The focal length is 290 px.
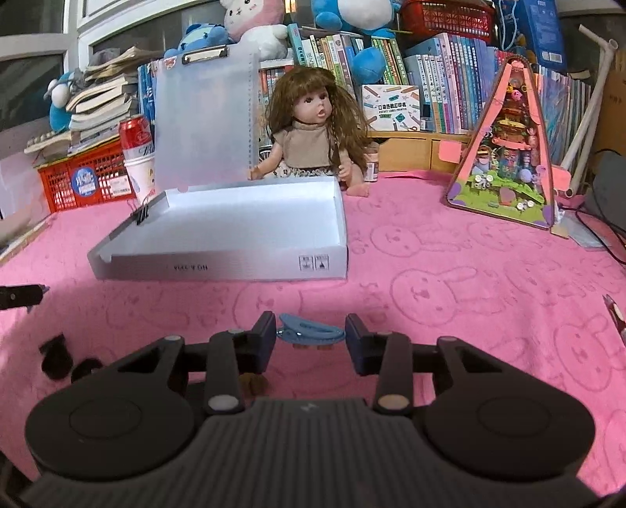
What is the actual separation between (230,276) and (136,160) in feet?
1.272

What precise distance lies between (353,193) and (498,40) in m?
0.545

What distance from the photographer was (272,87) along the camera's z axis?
0.511 meters

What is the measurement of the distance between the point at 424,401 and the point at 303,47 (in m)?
0.617

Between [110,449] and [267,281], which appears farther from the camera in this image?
[267,281]

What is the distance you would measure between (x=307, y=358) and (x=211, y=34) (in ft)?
2.096

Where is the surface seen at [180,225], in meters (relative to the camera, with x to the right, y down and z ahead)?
(-0.188, -0.035, 0.393)

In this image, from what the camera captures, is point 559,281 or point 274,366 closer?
point 274,366

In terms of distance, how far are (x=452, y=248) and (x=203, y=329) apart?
27.2 centimetres

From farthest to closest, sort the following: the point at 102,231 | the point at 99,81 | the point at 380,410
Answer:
the point at 99,81 → the point at 102,231 → the point at 380,410

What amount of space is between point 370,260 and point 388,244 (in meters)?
0.041

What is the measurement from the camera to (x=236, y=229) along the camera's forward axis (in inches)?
14.53

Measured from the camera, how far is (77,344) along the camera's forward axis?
193 millimetres

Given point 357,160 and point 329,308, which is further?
point 357,160

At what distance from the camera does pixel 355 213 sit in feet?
1.320

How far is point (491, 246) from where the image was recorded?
303 mm

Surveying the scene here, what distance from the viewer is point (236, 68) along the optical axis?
46.8cm

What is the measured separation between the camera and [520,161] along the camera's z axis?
0.327m

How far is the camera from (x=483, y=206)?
379 mm

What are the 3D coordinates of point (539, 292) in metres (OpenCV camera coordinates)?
(0.229, 0.043, 0.222)

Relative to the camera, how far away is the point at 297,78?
1.348 ft

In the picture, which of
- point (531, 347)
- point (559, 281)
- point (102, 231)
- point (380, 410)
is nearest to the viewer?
point (380, 410)

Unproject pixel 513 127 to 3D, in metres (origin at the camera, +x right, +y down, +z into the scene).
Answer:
(0.289, -0.173, 0.313)
